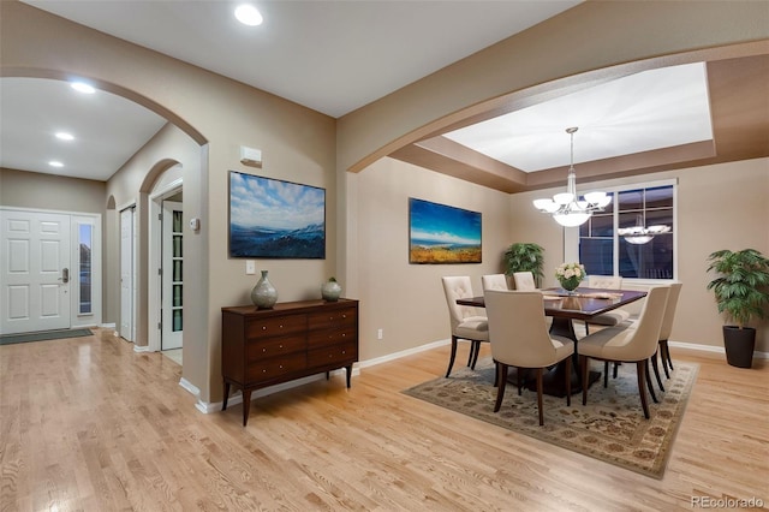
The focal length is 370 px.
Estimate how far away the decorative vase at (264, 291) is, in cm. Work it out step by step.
Opposite edges: (264, 270), (264, 309)
Real span ≈ 31.4 cm
Apparent span = 309 - 270 = 39 px
Depth = focal length * real span / apparent span = 370 * 31.4 / 39 = 297.9 cm
